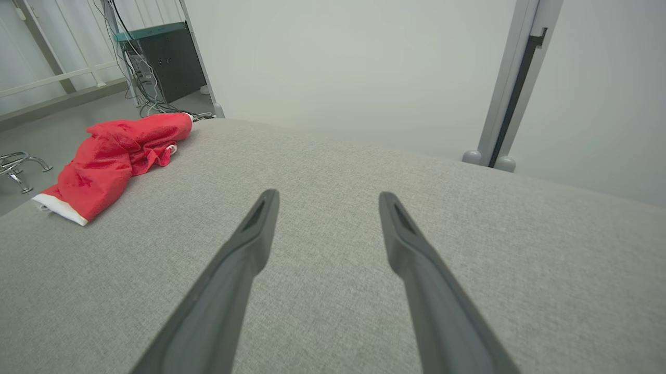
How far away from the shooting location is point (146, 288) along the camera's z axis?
21.6cm

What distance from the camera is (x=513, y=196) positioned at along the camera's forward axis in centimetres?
28.6

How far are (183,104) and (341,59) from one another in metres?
1.800

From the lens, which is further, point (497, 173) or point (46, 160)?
point (46, 160)

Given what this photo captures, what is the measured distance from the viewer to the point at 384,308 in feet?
0.599

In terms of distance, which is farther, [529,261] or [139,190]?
[139,190]

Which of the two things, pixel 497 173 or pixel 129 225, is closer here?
pixel 129 225

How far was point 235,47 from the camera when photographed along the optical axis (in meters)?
0.844

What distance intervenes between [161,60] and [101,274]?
2.316 meters

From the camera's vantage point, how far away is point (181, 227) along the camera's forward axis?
27.0cm

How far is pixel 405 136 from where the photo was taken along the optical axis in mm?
678

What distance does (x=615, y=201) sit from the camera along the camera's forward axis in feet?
0.913

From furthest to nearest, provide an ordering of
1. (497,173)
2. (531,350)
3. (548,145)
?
1. (548,145)
2. (497,173)
3. (531,350)

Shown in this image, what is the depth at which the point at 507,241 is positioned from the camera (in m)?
0.224

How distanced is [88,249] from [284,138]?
0.994 ft

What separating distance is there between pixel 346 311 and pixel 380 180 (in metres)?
0.171

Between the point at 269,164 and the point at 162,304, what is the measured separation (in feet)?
0.695

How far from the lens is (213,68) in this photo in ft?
3.186

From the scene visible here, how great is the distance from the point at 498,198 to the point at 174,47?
2538mm

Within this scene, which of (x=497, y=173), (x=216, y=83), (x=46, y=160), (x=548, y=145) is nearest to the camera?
(x=497, y=173)

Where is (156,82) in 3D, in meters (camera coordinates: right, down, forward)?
(-1.334, -0.760, 1.916)

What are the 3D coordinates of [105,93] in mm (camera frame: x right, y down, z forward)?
(-2312, -903, 2526)

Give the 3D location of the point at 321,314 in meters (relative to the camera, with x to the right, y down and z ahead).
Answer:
(-0.007, 0.096, 0.183)
